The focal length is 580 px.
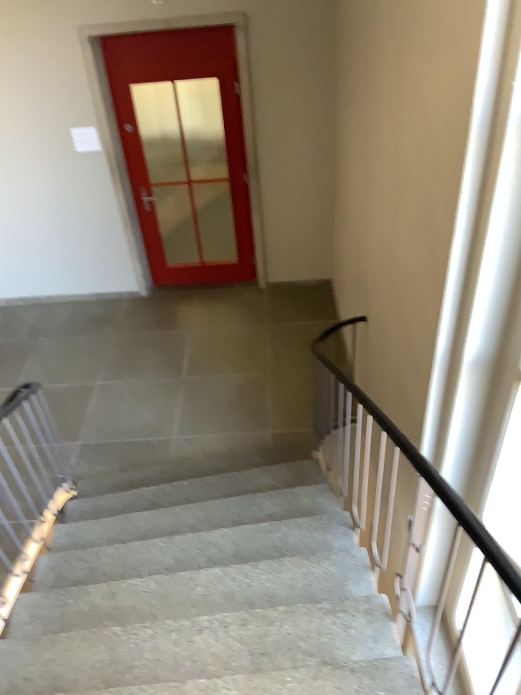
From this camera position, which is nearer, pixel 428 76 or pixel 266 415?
pixel 428 76

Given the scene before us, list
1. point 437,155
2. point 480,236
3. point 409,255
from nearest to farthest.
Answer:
point 480,236 → point 437,155 → point 409,255

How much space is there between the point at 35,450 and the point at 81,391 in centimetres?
145

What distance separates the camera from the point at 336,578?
2.52 metres

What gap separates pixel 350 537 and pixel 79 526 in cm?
158

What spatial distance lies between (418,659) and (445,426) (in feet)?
2.86

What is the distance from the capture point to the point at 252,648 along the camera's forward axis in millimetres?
2215

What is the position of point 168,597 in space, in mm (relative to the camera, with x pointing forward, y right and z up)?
(2564, -404, -1140)

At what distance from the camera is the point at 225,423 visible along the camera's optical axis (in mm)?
4477

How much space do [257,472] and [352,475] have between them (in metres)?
1.07

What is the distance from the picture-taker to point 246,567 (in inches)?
109

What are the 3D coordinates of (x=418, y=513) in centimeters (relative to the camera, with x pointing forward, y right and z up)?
(265, 73, -79)

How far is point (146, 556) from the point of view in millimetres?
2930

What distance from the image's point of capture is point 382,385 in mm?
3381

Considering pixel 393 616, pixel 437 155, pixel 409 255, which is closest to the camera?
pixel 437 155

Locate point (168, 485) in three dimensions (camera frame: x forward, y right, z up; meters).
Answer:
(3.82, -0.60, -0.96)

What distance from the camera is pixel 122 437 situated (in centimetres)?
442

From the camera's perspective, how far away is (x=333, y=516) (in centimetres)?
312

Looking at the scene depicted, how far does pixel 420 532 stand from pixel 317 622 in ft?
2.26

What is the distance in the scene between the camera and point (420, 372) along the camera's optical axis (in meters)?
2.37

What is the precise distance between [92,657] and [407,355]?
180cm

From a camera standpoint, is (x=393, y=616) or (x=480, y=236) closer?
(x=480, y=236)
